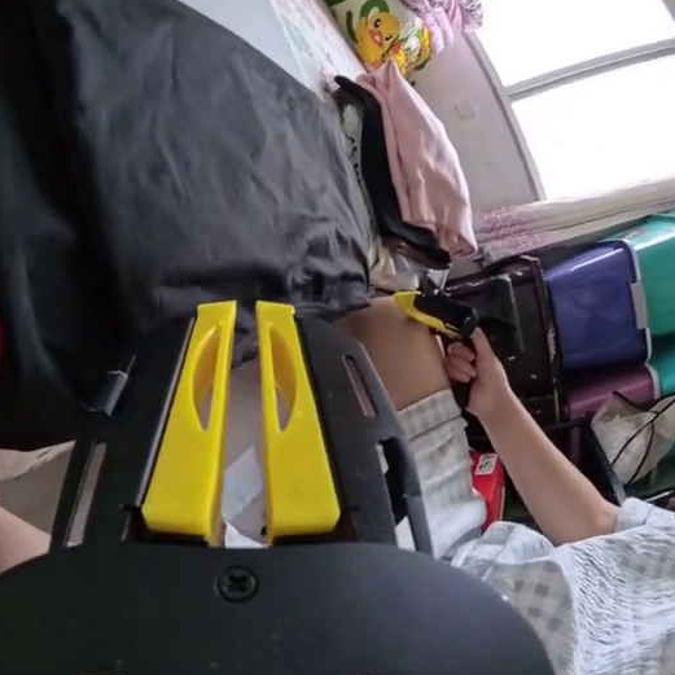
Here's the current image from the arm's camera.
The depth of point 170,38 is 19.7cm.
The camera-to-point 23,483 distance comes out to 18.9cm.
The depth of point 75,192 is 14.1cm.
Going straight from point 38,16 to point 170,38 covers 11.6cm.
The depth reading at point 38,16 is 10.0cm.
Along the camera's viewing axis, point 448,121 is 158.0cm out.
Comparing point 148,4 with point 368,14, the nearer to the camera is point 148,4.
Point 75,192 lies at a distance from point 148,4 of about 18.2cm.
